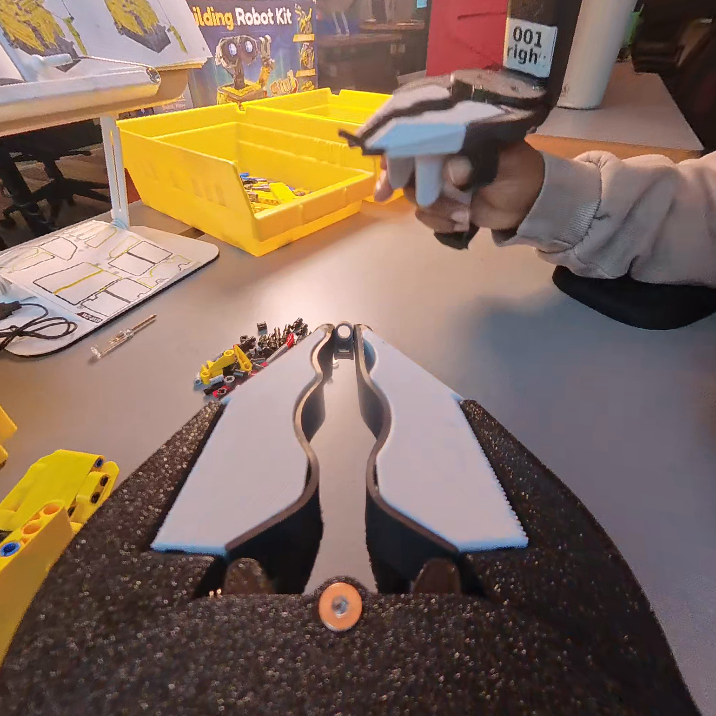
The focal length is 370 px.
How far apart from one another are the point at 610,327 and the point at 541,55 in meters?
0.218

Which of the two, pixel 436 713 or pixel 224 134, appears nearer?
pixel 436 713

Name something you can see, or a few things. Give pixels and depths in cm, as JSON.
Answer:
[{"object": "instruction stand", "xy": [50, 87], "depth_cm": 26.8}, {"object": "small screwdriver", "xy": [122, 339], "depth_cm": 31.4}]

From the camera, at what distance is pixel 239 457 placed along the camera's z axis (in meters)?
0.079

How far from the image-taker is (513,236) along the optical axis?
1.156 ft

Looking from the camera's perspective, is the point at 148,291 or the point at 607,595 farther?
the point at 148,291

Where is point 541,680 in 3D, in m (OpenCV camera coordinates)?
(0.022, 0.039, 0.045)

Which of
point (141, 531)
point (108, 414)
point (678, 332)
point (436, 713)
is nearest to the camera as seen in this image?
point (436, 713)

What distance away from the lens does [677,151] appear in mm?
561

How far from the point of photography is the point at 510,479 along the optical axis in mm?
76

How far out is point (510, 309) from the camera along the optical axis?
0.359 metres

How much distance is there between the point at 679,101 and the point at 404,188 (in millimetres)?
1316

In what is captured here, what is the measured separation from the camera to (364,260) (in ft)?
1.415

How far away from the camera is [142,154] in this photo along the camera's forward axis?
458 mm

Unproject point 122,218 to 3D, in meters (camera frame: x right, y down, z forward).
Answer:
(-0.271, -0.159, 0.427)

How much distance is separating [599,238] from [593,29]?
2.235ft

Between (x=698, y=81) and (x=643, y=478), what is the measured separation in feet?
4.530

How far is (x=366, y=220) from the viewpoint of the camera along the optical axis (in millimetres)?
517
